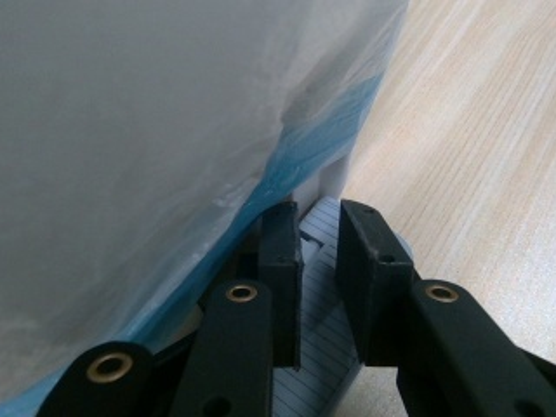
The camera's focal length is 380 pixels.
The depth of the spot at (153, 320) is 8.6 cm.
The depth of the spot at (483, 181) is 14.1 cm.
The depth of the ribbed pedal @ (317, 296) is 9.5 cm.
